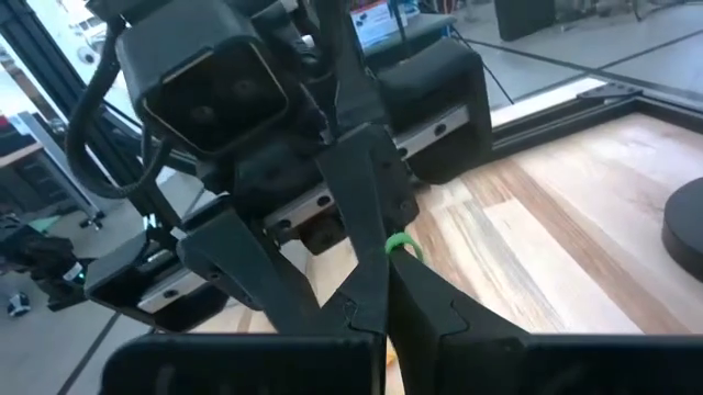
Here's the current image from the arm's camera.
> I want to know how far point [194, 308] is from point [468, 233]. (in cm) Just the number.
32.7
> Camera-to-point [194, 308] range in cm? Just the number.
17.4
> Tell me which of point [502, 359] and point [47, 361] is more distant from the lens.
point [47, 361]
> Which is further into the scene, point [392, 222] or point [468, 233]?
point [468, 233]
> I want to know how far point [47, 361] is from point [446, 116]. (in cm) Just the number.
277.1
